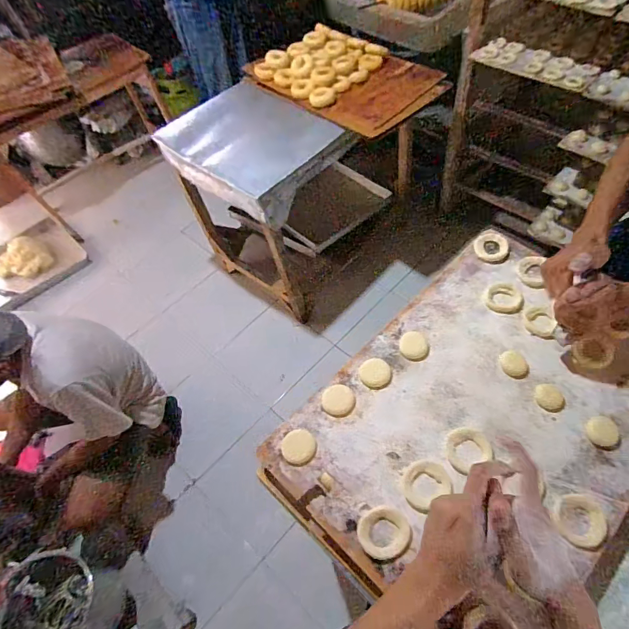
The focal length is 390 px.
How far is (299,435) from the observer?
22.42 inches

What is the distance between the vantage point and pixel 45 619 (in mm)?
1054

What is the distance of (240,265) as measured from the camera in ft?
6.704

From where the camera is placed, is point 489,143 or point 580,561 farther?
point 489,143

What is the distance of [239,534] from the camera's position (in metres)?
1.542

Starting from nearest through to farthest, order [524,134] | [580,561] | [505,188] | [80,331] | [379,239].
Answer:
1. [580,561]
2. [80,331]
3. [524,134]
4. [505,188]
5. [379,239]

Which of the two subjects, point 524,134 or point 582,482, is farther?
point 524,134

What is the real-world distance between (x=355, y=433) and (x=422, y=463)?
0.347 feet

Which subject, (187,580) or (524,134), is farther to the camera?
(524,134)

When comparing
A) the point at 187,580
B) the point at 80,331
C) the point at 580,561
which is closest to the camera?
the point at 580,561

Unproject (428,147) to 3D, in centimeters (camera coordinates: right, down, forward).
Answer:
(56.3, -78.1, 189.1)

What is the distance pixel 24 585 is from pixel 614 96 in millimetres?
2306

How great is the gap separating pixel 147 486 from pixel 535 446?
54.83 inches

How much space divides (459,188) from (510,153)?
27.6cm

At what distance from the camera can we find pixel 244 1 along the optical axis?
2.081 meters

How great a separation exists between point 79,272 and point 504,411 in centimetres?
248.7

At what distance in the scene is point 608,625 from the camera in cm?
39.8

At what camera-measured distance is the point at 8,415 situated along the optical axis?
4.969 ft

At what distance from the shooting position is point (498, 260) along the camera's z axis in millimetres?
707

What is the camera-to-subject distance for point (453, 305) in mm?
660

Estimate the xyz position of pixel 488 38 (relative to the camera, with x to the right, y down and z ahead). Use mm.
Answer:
(663, -1013, 1495)

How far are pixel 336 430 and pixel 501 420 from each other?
24.5 cm

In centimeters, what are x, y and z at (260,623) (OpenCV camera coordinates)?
(-18.6, 110.5, 129.9)
